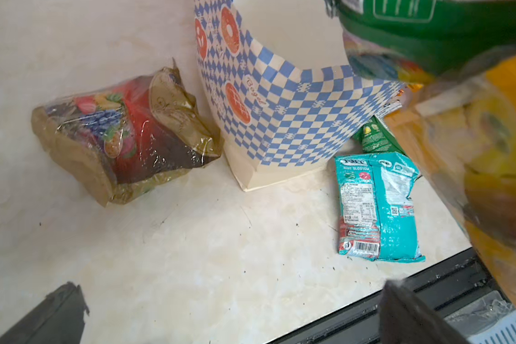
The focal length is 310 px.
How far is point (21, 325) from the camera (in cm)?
7.4
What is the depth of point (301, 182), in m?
0.518
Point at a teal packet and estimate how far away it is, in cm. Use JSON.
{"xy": [376, 179], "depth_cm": 49.6}
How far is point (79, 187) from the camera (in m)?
0.460
